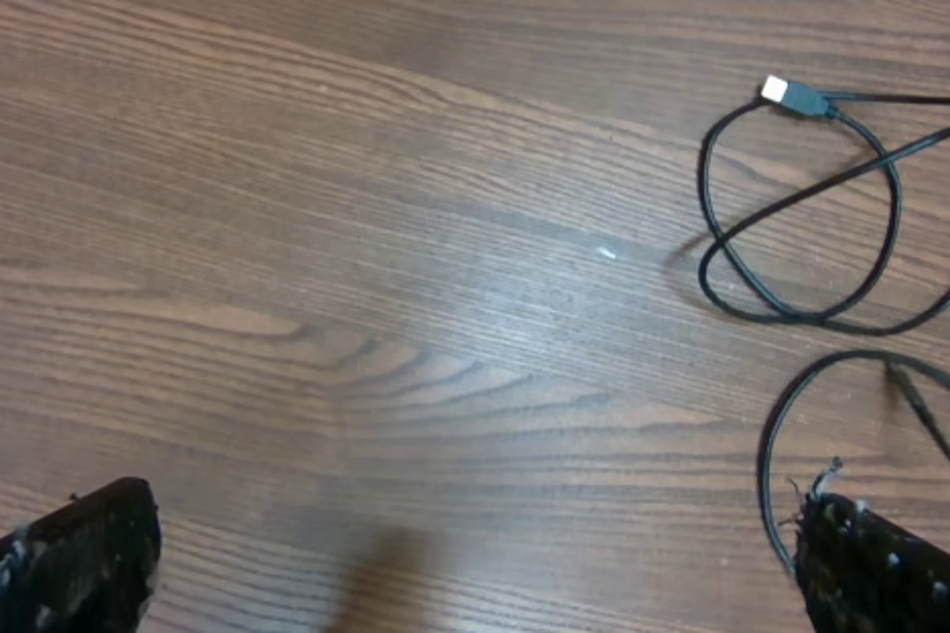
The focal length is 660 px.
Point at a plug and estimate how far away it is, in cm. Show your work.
Position in the image: (790, 94)
Endpoints: (764, 87), (832, 109)
Apparent size = sqrt((832 - 764)^2 + (109 - 87)^2) = 71 px
Real size: about 4.3 cm
Depth = focal length * real size / apparent size = 660 * 4.3 / 71 = 40.0 cm
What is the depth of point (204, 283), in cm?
37.4
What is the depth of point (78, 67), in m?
0.38
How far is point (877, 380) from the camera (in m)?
0.40
